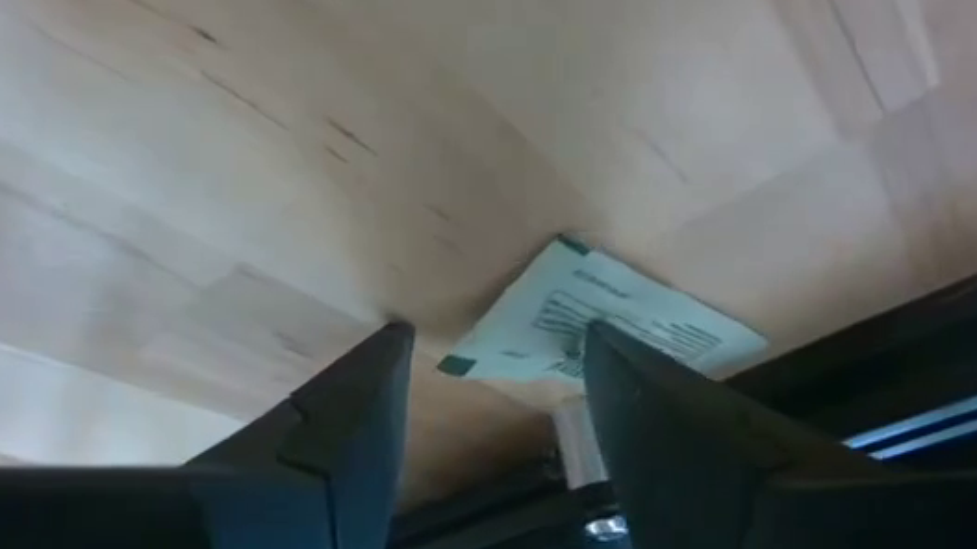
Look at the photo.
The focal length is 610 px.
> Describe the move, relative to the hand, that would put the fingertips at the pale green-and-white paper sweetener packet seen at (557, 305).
0.9 centimetres right, then 0.9 centimetres up, then 0.2 centimetres back
